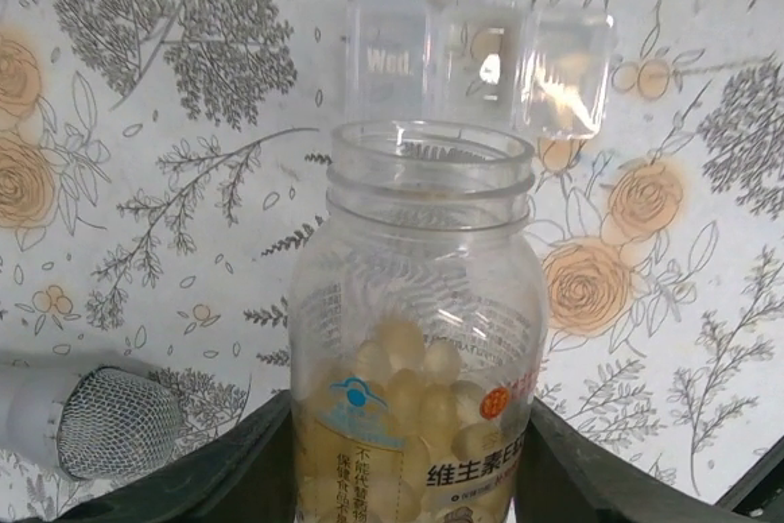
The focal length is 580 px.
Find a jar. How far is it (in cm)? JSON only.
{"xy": [418, 293], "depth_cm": 9.4}
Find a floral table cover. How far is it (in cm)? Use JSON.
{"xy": [85, 138], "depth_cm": 22.6}
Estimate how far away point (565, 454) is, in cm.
9.8
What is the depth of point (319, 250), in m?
0.100
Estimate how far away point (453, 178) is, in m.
0.087
